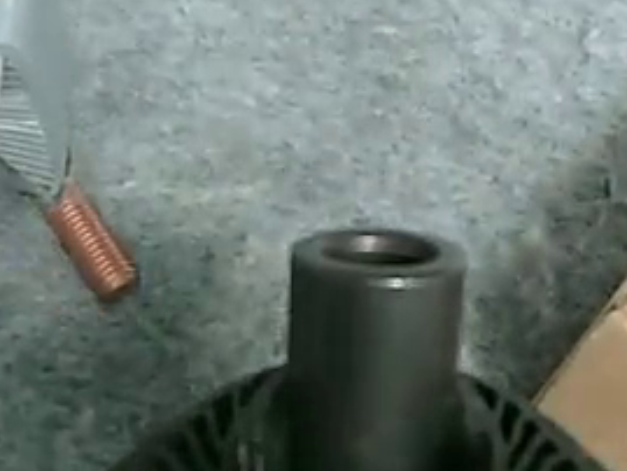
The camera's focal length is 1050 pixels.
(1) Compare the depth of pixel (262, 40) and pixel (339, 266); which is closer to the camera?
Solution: pixel (339, 266)
